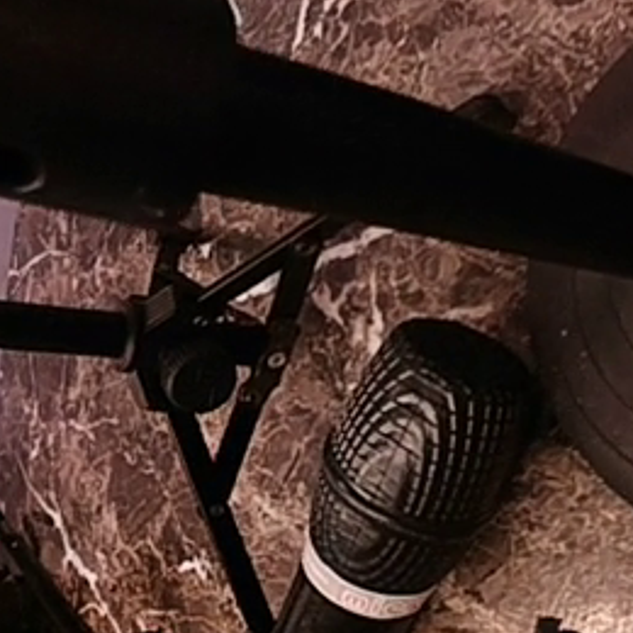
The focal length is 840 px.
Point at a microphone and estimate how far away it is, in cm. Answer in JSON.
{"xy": [424, 454], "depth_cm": 17.8}
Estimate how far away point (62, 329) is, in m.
0.238
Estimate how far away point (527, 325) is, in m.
0.210
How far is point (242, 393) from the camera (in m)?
0.272
